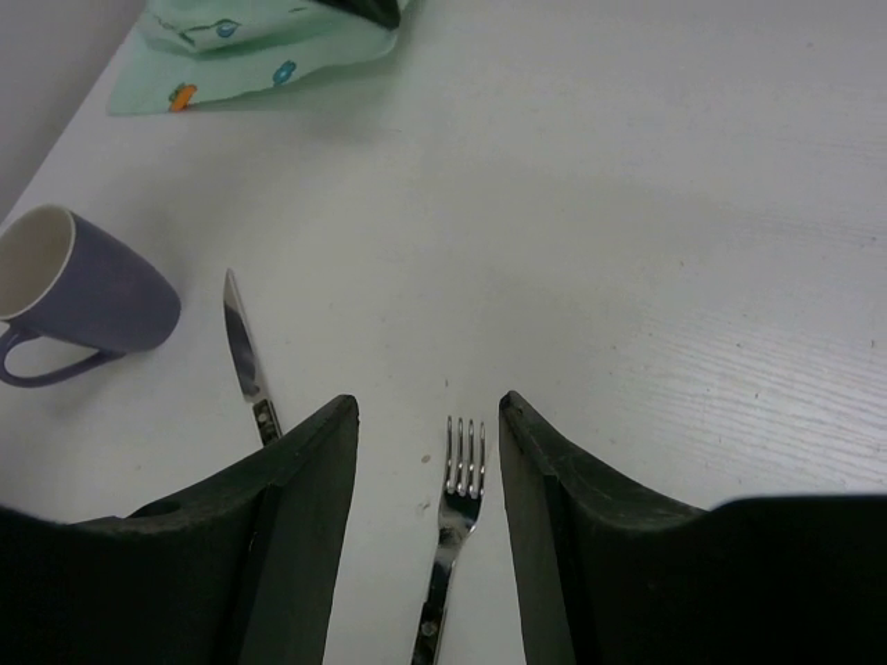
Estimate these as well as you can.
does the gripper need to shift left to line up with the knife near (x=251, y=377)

yes

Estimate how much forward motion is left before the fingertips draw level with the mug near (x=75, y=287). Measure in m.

0.162 m

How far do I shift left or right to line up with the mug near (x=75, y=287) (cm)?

left 22.7 cm

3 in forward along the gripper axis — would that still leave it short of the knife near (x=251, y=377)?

yes

